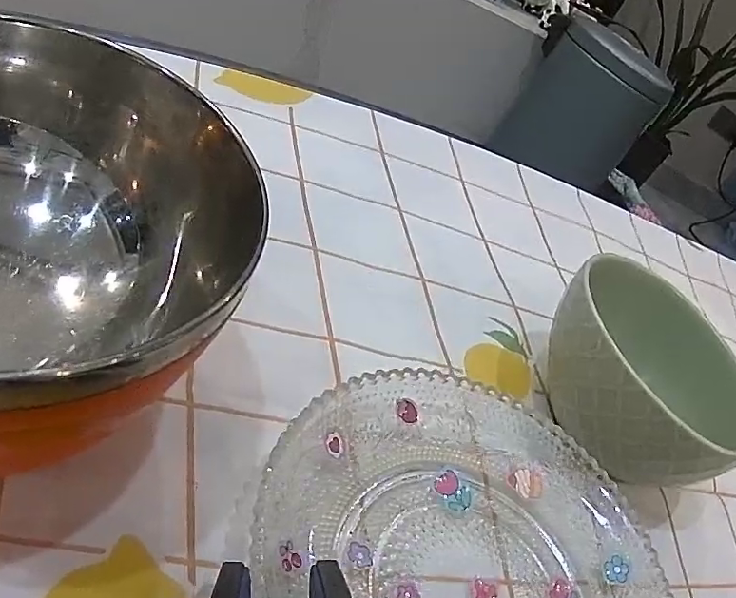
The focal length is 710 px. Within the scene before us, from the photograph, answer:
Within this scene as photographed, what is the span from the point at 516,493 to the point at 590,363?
54 mm

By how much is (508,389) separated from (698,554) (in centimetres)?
11.6

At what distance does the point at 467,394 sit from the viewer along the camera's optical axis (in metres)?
0.240

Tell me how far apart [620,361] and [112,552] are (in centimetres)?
17.2

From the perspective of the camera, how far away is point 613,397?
9.39 inches

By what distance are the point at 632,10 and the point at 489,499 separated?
1.880m

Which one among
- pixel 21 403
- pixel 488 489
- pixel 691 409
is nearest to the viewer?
pixel 21 403

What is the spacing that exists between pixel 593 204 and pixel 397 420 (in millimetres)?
308

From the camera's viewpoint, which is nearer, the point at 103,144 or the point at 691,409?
the point at 103,144

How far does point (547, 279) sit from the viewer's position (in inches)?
14.62

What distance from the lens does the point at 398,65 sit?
146.3cm

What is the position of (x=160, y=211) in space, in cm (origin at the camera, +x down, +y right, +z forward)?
(-2.3, -5.2, 17.6)

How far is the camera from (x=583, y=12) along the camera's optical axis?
1.508 meters

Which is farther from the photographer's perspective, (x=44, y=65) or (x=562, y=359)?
(x=562, y=359)

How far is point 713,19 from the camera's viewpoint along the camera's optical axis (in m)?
1.757

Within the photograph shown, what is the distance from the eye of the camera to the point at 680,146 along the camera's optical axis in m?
2.144

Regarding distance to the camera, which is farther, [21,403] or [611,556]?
[611,556]

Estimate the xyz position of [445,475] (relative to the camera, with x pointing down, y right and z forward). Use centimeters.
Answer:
(5.6, 2.5, 22.2)

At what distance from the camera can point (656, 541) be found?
0.266 metres

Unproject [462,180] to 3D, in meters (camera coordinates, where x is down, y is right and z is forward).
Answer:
(-0.069, 0.055, 0.405)

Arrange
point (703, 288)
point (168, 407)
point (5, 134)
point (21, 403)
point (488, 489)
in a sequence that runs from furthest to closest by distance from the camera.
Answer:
point (703, 288), point (488, 489), point (168, 407), point (5, 134), point (21, 403)

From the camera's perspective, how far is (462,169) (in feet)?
1.355

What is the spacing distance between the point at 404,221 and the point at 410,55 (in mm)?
1210
